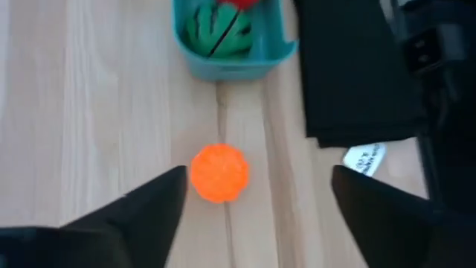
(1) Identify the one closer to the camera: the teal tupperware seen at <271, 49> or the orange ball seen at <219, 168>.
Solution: the orange ball
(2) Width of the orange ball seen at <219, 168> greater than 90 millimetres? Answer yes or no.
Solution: no
